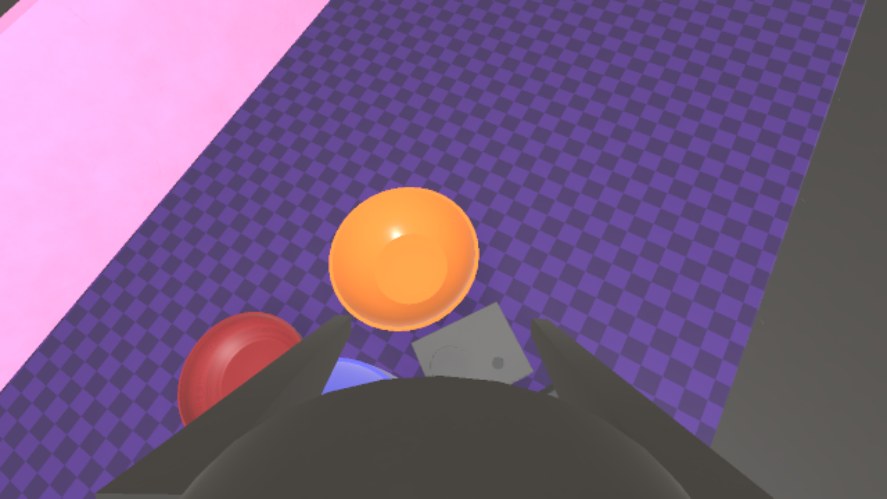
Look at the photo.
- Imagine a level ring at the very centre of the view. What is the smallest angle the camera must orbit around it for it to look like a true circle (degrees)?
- 21 deg.
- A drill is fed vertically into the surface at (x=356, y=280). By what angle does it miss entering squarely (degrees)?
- 50 deg.
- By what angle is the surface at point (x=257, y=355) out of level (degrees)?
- 0 deg.
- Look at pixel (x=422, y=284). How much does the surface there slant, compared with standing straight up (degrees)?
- 90 deg.
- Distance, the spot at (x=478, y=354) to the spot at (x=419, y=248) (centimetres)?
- 13 centimeters.
